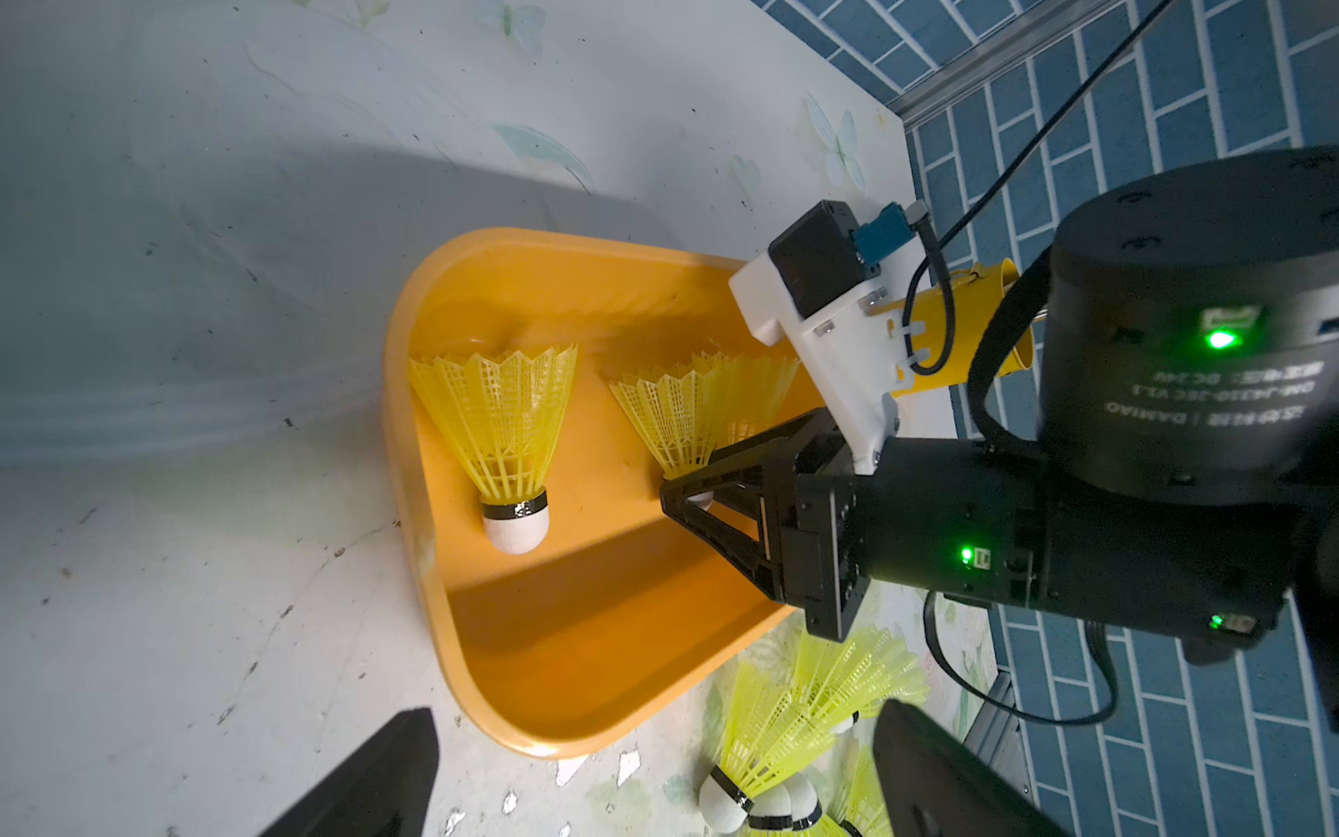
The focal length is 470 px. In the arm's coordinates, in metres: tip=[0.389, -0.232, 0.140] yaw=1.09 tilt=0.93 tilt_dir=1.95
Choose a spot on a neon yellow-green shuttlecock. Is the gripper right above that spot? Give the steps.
Neon yellow-green shuttlecock: at (671, 402)
Where the gripper would land: (444, 628)
Offset right in the picture: about 0.083 m
Offset up in the picture: about 0.093 m
Picture right, in the arm's axes = (cos(yaw), sin(yaw)) = (cos(1.09), sin(1.09)) = (0.462, 0.887)
Picture up, in the arm's axes = (-sin(yaw), cos(yaw)) = (-0.887, 0.462)
Move = offset right * picture right + offset up * picture up = 0.083 * (0.462, 0.887) + 0.093 * (-0.887, 0.462) = (-0.044, 0.117) m
New position = tip + move = (0.389, -0.232) + (-0.044, 0.117) = (0.345, -0.115) m
Distance to move = sqrt((-0.044)^2 + 0.117^2) = 0.125 m
Lined up (within 0.02 m)? 0.125 >= 0.02, so no
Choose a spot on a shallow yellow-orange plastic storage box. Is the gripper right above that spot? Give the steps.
Shallow yellow-orange plastic storage box: at (579, 632)
Where the gripper would land: (444, 628)
Offset right in the picture: about 0.060 m
Offset up in the picture: about -0.007 m
Picture right, in the arm's axes = (cos(yaw), sin(yaw)) = (cos(1.09), sin(1.09)) = (0.462, 0.887)
Picture up, in the arm's axes = (-sin(yaw), cos(yaw)) = (-0.887, 0.462)
Move = offset right * picture right + offset up * picture up = 0.060 * (0.462, 0.887) + (-0.007) * (-0.887, 0.462) = (0.034, 0.050) m
New position = tip + move = (0.389, -0.232) + (0.034, 0.050) = (0.423, -0.182) m
Distance to move = sqrt(0.034^2 + 0.050^2) = 0.060 m
Lined up (within 0.02 m)? 0.060 >= 0.02, so no
